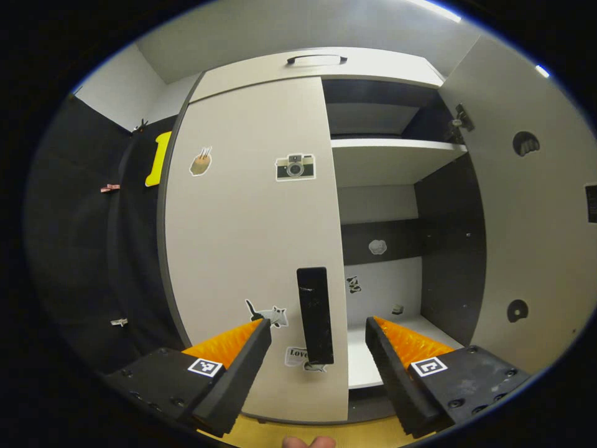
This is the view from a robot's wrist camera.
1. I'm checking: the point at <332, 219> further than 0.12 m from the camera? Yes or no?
yes
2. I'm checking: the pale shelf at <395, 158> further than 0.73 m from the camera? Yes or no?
no
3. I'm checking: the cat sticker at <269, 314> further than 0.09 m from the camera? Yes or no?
yes
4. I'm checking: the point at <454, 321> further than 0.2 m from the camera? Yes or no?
yes
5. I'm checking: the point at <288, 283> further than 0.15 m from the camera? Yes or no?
yes
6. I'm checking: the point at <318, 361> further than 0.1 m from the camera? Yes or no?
yes
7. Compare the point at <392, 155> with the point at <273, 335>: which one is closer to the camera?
The closer one is the point at <273, 335>.
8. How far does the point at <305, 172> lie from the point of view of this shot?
It's roughly 0.236 m from the lens.
